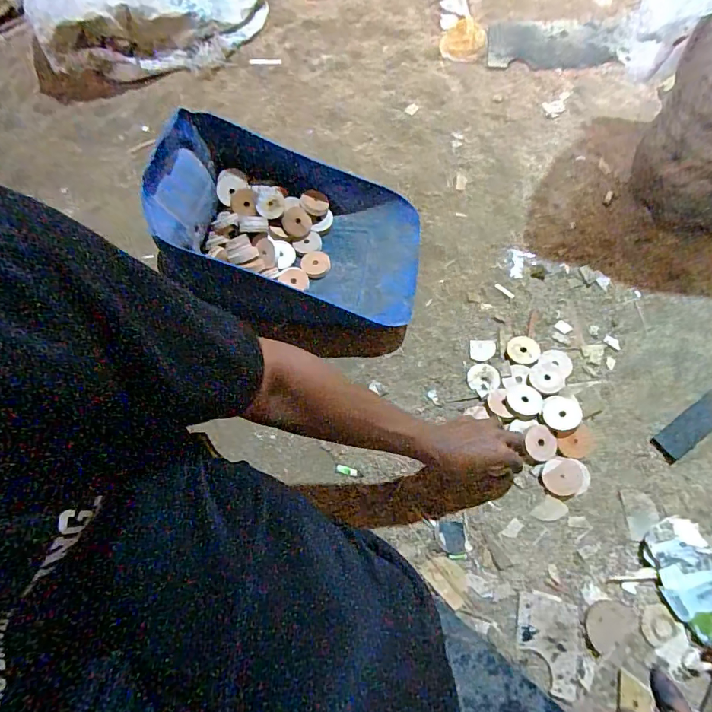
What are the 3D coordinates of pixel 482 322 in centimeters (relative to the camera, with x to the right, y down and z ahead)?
(21.6, -5.6, 75.6)

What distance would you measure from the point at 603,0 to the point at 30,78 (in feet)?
4.514

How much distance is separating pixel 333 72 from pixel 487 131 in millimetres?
370

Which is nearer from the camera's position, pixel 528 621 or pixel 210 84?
pixel 528 621

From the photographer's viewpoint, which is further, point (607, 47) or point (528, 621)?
point (607, 47)

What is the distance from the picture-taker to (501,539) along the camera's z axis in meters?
0.606

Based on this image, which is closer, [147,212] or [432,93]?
[147,212]

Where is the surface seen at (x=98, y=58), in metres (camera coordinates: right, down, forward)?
(-0.542, -0.626, 0.934)

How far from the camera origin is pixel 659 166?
735mm

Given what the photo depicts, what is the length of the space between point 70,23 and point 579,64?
1058 millimetres

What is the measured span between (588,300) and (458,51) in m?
0.677

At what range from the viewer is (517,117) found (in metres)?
0.937

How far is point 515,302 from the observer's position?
0.771 meters

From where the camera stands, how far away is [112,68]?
95.3 cm

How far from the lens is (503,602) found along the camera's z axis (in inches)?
22.85

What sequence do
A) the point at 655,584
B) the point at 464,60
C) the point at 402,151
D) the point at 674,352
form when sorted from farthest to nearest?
1. the point at 464,60
2. the point at 402,151
3. the point at 674,352
4. the point at 655,584

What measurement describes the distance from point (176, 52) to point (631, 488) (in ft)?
3.881

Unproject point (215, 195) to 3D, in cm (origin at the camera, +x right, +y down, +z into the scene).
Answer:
(-23.7, -27.0, 74.8)

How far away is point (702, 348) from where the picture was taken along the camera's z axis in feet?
2.255

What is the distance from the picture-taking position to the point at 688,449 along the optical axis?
62.7 centimetres

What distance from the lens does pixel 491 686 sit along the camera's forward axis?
0.536 m

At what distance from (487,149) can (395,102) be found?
0.749ft

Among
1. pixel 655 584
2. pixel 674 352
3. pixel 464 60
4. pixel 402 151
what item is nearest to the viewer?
pixel 655 584
